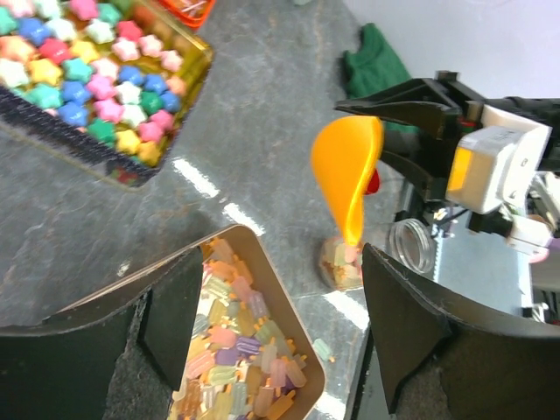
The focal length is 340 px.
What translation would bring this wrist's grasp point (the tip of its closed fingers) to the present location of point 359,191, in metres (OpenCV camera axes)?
(0.041, -0.029, 0.033)

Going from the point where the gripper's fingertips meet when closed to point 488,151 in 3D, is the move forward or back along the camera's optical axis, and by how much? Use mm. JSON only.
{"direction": "forward", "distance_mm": 30}

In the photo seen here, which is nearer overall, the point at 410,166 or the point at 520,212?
the point at 520,212

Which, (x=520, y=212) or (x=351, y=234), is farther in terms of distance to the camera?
(x=520, y=212)

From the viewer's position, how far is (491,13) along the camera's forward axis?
0.679 m

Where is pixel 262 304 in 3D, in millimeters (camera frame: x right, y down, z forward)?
(-24, 97, 356)

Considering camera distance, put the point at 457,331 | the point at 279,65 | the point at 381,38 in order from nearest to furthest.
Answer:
the point at 457,331 → the point at 279,65 → the point at 381,38

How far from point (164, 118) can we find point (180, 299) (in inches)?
10.52

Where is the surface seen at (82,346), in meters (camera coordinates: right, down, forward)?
(-0.037, 0.024, 0.061)

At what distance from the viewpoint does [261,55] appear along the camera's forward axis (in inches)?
19.50

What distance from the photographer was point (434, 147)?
0.900 feet

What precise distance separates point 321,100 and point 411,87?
0.922 feet

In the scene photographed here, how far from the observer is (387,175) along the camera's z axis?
63.2cm

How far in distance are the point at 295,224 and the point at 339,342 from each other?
0.528ft

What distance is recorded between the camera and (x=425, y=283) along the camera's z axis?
10.1cm

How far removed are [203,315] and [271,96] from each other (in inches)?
12.25

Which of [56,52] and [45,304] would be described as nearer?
[45,304]

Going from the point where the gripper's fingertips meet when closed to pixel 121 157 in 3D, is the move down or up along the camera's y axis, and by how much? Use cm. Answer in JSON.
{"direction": "up", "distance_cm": 6.1}

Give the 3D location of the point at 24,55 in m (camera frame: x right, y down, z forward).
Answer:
(-0.213, -0.127, 0.277)

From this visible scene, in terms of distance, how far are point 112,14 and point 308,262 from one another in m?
0.346

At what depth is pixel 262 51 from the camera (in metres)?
0.500

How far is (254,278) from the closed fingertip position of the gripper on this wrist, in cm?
21.9

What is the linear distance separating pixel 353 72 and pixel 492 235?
1.971ft

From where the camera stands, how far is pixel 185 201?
0.352 m

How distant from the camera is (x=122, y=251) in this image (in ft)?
0.982

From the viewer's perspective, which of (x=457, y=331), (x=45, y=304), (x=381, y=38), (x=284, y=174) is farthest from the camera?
(x=381, y=38)

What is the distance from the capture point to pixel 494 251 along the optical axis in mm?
873
